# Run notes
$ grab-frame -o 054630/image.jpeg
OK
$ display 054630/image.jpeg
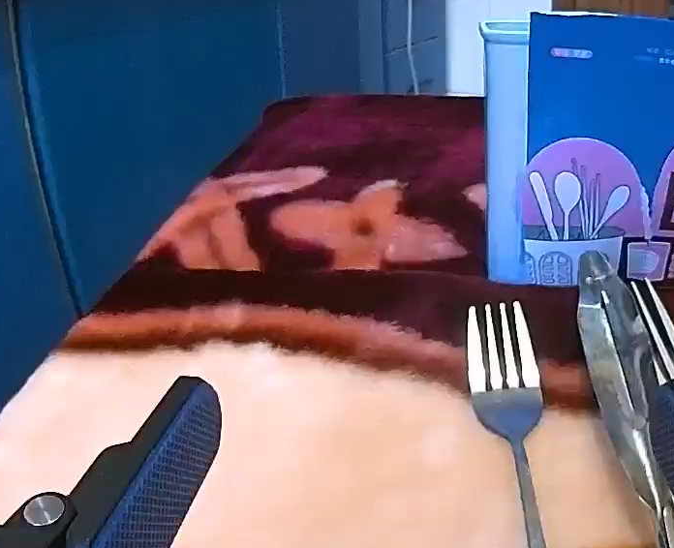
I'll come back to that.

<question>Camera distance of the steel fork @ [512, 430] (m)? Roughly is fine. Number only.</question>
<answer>0.18</answer>
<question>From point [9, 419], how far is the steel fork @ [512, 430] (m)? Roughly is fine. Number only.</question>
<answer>0.18</answer>
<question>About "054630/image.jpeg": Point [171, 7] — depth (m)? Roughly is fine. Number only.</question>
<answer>0.70</answer>
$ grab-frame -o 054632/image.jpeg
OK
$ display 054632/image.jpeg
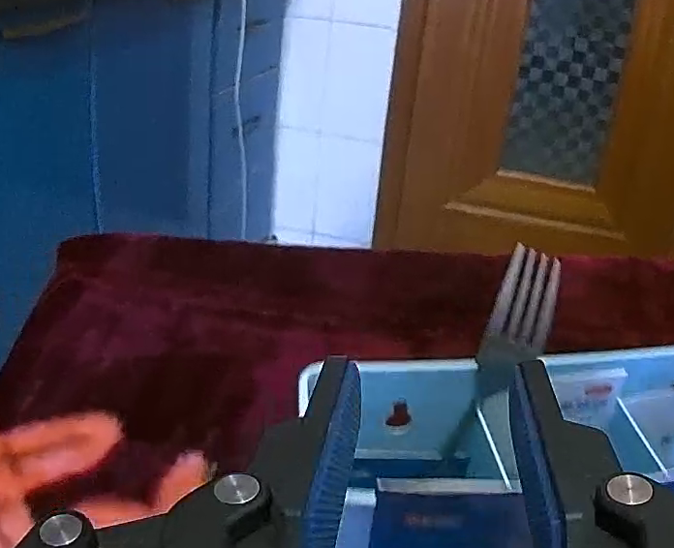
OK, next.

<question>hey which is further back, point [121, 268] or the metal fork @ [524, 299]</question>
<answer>point [121, 268]</answer>
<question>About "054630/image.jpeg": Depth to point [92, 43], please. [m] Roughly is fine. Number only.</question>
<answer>0.61</answer>
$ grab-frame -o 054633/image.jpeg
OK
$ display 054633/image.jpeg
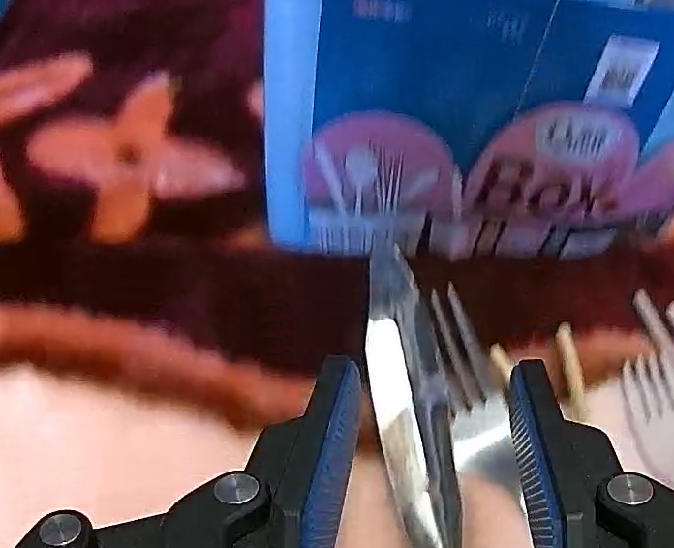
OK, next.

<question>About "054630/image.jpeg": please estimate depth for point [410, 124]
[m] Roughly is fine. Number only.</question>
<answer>0.47</answer>
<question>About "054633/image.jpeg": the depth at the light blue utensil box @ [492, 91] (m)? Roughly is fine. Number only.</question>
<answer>0.17</answer>
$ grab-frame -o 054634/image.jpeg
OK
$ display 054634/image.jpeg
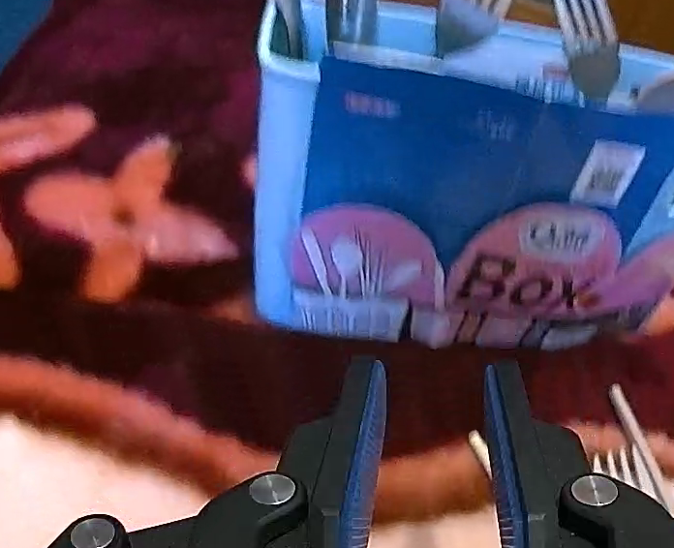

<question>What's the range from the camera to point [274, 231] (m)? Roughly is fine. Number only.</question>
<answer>0.21</answer>
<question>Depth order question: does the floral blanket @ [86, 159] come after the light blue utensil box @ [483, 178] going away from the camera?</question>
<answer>yes</answer>
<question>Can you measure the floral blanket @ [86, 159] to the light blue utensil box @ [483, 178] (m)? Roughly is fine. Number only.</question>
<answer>0.21</answer>
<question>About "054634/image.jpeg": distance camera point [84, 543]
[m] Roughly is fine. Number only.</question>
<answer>0.07</answer>
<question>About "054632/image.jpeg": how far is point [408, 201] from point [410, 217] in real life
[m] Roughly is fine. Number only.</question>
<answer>0.05</answer>
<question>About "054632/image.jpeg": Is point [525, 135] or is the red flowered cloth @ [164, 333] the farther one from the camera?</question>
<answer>point [525, 135]</answer>
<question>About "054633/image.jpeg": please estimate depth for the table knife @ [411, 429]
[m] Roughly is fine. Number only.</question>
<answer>0.17</answer>
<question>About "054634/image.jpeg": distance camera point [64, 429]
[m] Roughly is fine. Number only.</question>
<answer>0.19</answer>
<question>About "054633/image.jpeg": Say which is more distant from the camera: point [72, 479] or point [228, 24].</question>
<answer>point [228, 24]</answer>
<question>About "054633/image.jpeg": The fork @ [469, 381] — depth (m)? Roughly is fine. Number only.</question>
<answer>0.19</answer>
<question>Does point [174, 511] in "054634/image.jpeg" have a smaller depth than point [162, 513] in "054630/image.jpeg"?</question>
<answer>no</answer>
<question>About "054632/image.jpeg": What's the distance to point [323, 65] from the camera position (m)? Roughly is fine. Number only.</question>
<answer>1.46</answer>
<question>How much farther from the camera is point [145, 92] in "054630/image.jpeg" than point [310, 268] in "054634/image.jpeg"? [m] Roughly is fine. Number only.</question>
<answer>0.49</answer>
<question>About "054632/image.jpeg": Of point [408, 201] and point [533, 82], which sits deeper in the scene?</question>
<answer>point [408, 201]</answer>
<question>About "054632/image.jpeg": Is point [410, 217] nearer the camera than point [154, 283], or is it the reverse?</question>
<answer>point [154, 283]</answer>
